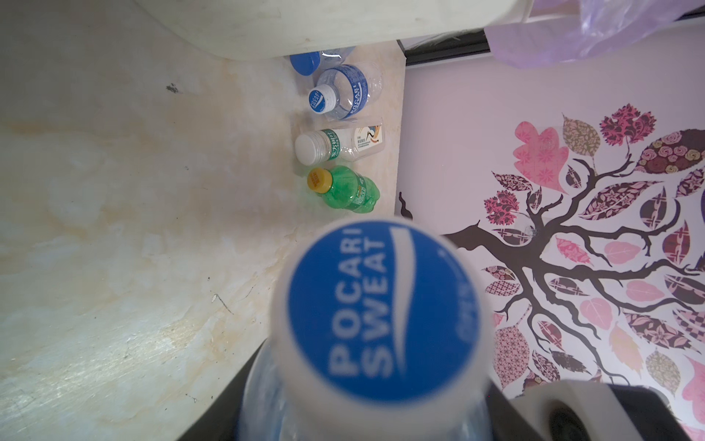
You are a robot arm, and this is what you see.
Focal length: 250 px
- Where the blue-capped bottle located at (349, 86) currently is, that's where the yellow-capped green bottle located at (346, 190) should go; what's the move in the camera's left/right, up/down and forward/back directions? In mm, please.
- 4 mm to the right, 126 mm up, 30 mm back
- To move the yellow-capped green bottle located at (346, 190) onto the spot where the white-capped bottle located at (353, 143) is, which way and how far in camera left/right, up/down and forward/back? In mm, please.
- 11 mm to the right, 64 mm up, 0 mm forward
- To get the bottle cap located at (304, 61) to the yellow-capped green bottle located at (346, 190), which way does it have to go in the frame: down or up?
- down
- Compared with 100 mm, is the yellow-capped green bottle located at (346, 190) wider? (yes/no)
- no
